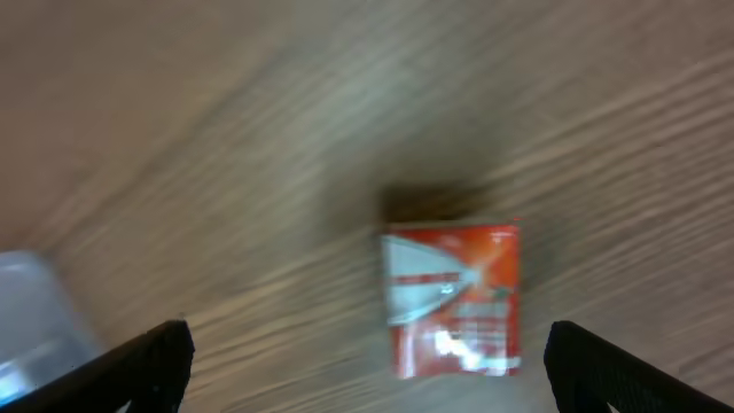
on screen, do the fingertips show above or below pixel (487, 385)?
above
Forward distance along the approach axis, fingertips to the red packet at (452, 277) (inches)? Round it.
roughly 4 inches
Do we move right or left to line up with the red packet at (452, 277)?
right
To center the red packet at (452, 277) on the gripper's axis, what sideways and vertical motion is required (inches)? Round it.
2 inches right, then 2 inches down
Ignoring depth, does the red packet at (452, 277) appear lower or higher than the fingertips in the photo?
higher
